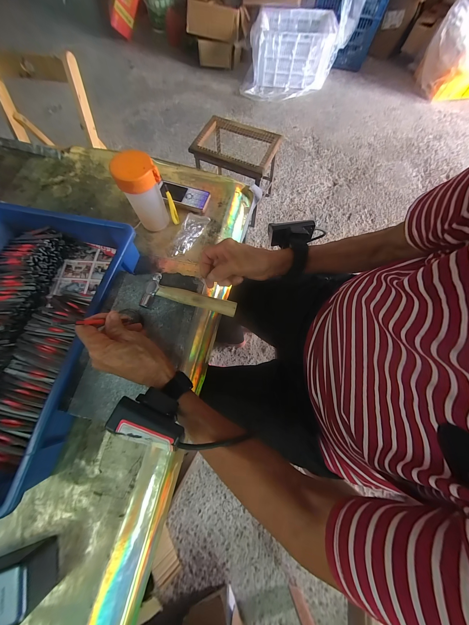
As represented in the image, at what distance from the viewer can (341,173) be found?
1257 millimetres

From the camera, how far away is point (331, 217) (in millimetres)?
1167

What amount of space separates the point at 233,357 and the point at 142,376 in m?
0.691

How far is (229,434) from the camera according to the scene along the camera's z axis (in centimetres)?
22.3

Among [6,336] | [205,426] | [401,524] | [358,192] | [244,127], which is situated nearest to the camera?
[401,524]

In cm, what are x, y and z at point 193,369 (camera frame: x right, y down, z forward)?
(-7.4, 10.4, 37.6)

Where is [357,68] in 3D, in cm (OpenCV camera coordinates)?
(95.6, -188.8, 160.5)

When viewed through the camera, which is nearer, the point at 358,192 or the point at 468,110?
the point at 358,192

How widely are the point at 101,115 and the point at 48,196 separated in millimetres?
1395

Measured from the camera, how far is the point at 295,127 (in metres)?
1.388

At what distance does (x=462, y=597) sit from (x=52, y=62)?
1.322 meters

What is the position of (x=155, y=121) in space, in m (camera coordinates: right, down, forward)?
(-0.537, -1.293, 1.400)

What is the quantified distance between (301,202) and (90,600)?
1.483 metres

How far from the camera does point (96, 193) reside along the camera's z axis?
1.595ft

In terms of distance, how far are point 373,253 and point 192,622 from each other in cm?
98.4

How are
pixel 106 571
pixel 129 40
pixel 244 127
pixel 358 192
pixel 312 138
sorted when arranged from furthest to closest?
pixel 129 40, pixel 312 138, pixel 358 192, pixel 244 127, pixel 106 571

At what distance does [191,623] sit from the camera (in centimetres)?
54.1

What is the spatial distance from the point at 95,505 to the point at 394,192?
5.737 feet

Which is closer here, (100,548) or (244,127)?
(100,548)

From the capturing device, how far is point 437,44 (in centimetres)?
123.6

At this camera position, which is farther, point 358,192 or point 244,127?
point 358,192

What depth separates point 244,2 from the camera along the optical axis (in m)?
1.359

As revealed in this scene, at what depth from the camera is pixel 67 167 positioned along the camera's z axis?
1.669ft
